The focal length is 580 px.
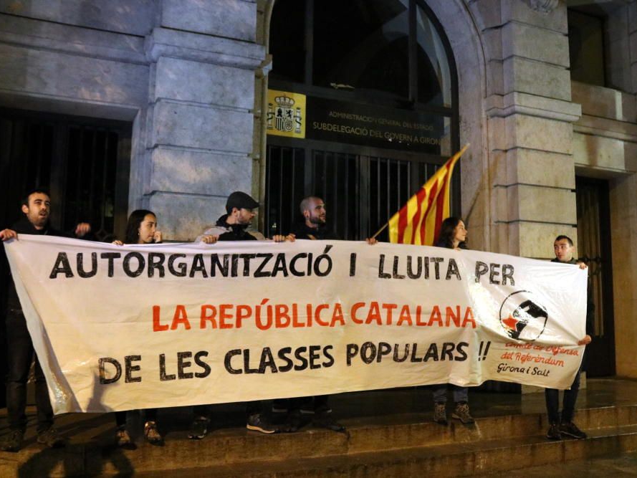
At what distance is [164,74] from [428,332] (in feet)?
13.0

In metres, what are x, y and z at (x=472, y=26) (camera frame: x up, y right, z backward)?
(3.19, 2.31, -8.65)

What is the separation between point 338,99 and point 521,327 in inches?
160

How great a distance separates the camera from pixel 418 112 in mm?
8685

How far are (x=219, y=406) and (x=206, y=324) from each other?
1693mm

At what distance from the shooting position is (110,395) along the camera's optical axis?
14.7 feet

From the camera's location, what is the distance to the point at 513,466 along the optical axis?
5.31 m

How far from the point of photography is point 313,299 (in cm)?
515

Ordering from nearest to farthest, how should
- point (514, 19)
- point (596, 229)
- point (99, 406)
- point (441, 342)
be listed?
point (99, 406)
point (441, 342)
point (514, 19)
point (596, 229)

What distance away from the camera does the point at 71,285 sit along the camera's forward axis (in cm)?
451

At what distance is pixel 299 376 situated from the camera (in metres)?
5.00

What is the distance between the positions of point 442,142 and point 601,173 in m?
3.01

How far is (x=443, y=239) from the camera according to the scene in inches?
232

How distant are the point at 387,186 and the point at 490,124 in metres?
1.82

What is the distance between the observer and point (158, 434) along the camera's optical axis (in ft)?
15.0

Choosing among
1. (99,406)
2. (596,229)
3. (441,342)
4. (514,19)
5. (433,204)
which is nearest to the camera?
(99,406)

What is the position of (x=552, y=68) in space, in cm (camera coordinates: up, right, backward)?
(255, 351, -861)

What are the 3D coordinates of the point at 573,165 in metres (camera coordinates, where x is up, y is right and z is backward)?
(1.09, 3.82, -8.61)

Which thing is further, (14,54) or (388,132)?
(388,132)

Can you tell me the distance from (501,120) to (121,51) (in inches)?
207

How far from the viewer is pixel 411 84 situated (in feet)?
28.5

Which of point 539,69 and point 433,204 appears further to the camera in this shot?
point 539,69

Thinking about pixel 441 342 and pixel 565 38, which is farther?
pixel 565 38
